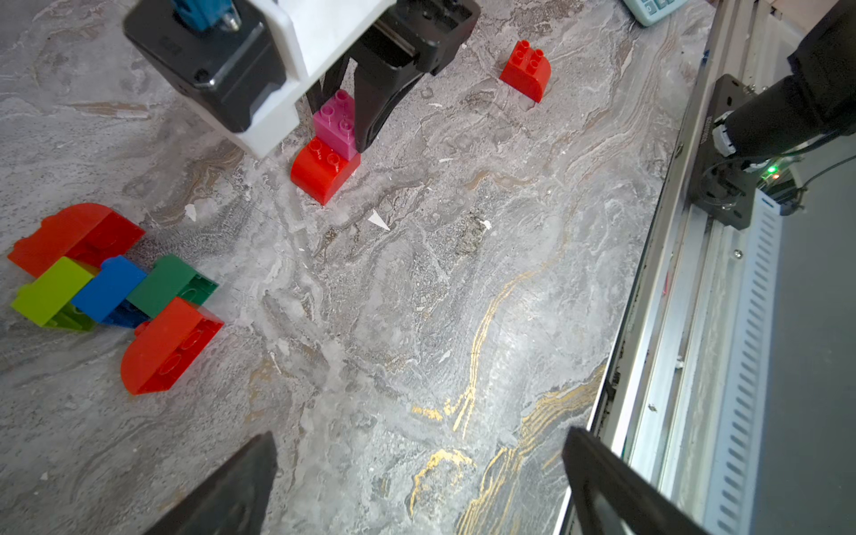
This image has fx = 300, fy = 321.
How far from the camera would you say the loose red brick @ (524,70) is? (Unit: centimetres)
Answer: 28.8
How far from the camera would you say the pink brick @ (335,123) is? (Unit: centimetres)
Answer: 20.0
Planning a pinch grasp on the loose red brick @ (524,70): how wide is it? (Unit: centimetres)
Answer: 4.4
